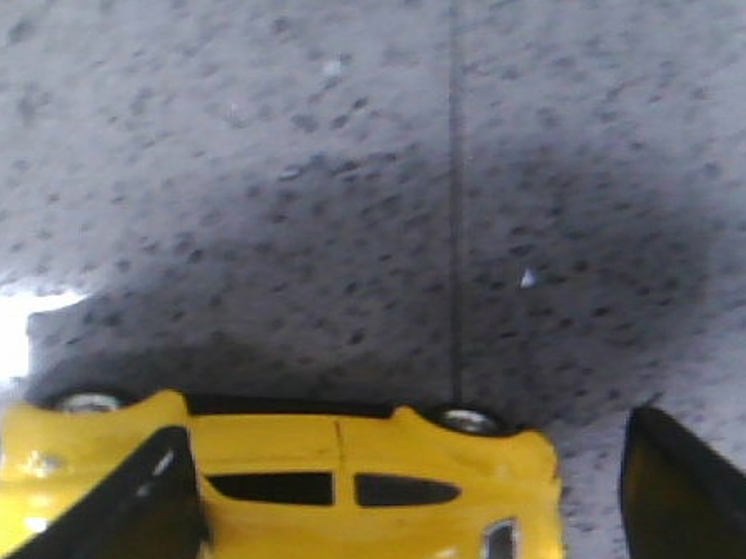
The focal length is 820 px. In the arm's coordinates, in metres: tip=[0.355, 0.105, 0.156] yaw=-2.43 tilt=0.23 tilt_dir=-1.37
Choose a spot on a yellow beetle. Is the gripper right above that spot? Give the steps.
Yellow beetle: at (384, 539)
Where the gripper would land: (411, 436)
Offset right in the image ≈ -0.006 m
Offset up in the image ≈ -0.008 m
Image right, in the arm's axes = (cos(yaw), sin(yaw)) = (cos(-2.43), sin(-2.43)) = (-0.757, -0.653)
Image up, in the arm's axes = (-sin(yaw), cos(yaw)) = (0.653, -0.757)
Move = offset right * image right + offset up * image up = -0.006 * (-0.757, -0.653) + (-0.008) * (0.653, -0.757) = (-0.001, 0.010) m
New position = tip + move = (0.355, 0.105) + (-0.001, 0.010) = (0.354, 0.115) m
Distance to move = sqrt((-0.001)^2 + 0.010^2) = 0.010 m
Lined up (within 0.02 m)? 0.010 < 0.02, so yes
